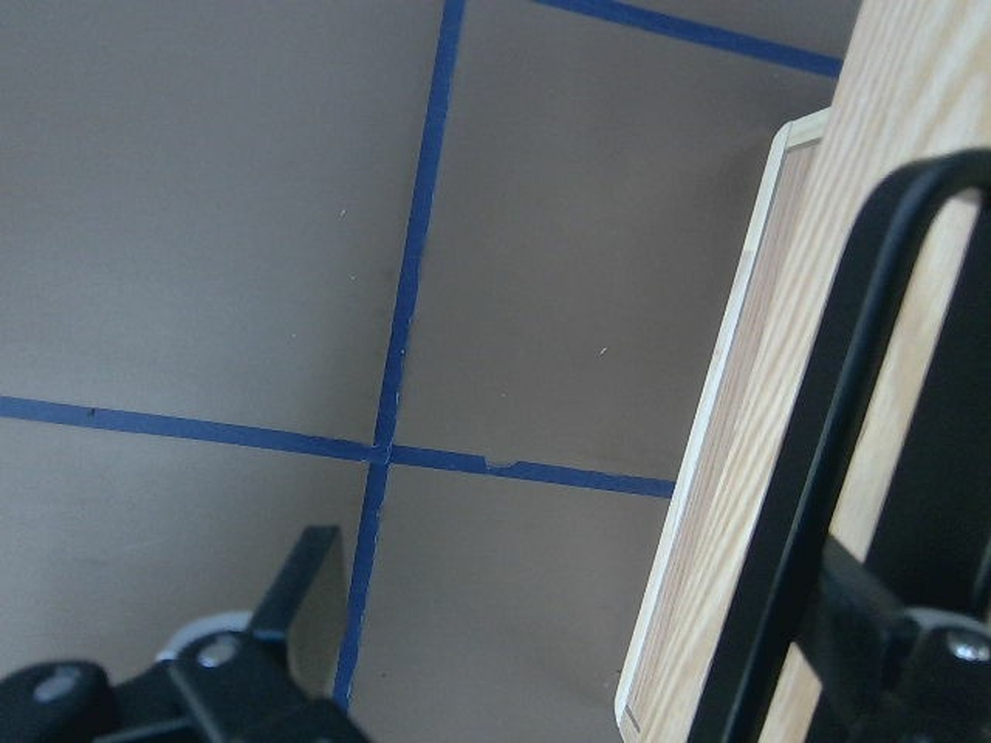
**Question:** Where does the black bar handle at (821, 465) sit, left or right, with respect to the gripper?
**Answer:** right

